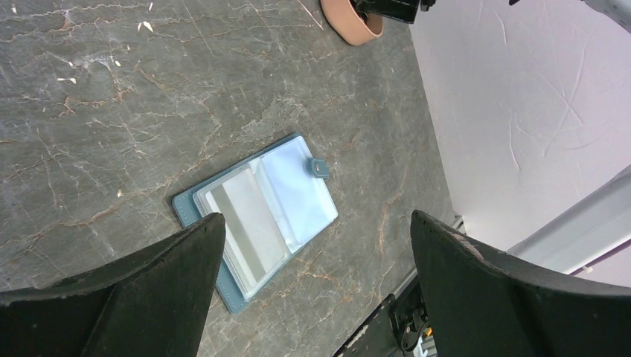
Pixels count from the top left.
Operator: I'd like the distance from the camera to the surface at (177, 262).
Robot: That's 9.8 centimetres.
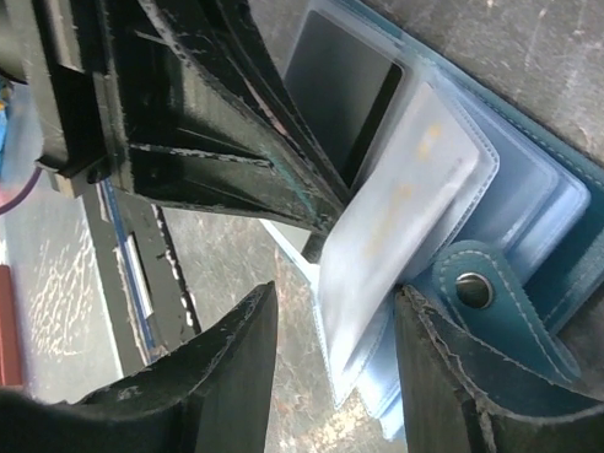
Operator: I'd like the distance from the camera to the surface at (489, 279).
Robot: That's 12.9 centimetres.
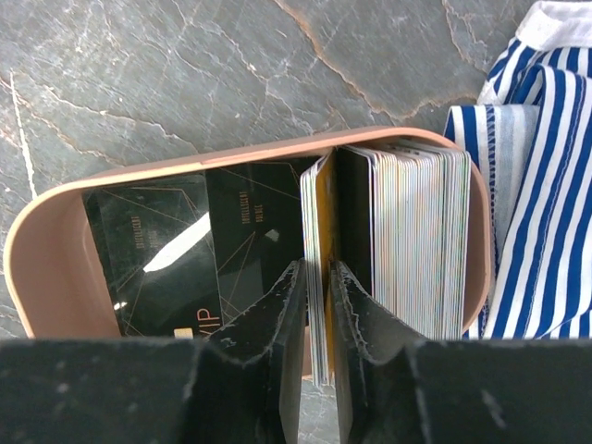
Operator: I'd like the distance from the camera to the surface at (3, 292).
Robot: That's 20.4 centimetres.
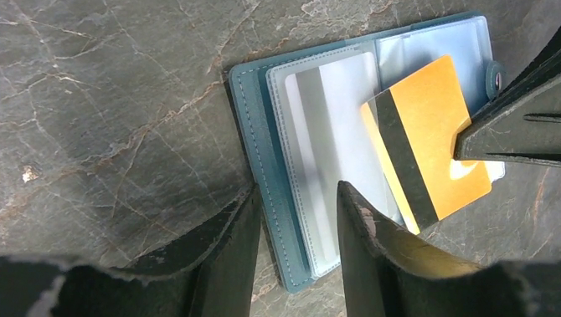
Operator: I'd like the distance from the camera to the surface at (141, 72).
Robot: That's 12.7 centimetres.
